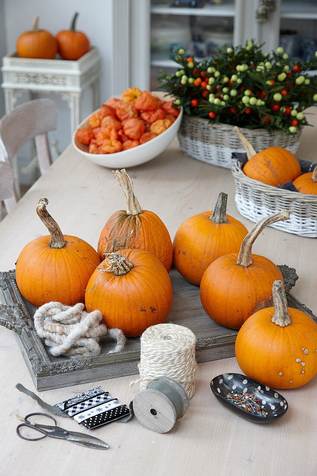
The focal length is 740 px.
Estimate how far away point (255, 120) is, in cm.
187.2
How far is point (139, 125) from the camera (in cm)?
187.2
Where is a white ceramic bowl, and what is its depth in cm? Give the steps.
Pixel: (134, 152)
Edges: (84, 156), (178, 129)
Span in pixels = sqrt((178 - 84)**2 + (156 - 129)**2) = 98 px
Actual span ~ 24.7 cm
Distance = focal length * actual span / span in pixels = 740 * 24.7 / 98 = 186.5 cm
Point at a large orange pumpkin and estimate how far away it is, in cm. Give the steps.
Pixel: (240, 280)
Edges: (216, 321), (282, 210)
Span in pixels = sqrt((282 - 216)**2 + (321 - 210)**2) = 129 px
Actual span ~ 21.1 cm
Distance = focal length * actual span / span in pixels = 740 * 21.1 / 129 = 121.0 cm
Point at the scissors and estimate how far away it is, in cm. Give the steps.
Pixel: (60, 433)
Edges: (17, 425), (108, 445)
Span in pixels = sqrt((108 - 17)**2 + (445 - 425)**2) = 93 px
Actual span ~ 13.1 cm
Distance = focal length * actual span / span in pixels = 740 * 13.1 / 93 = 104.2 cm
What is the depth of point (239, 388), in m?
1.114
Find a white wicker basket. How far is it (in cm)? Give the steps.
Pixel: (226, 141)
Edges: (178, 139), (299, 143)
Span in pixels = sqrt((299 - 178)**2 + (143 - 139)**2) = 121 px
Actual span ~ 31.4 cm
Distance = focal length * actual span / span in pixels = 740 * 31.4 / 121 = 192.0 cm
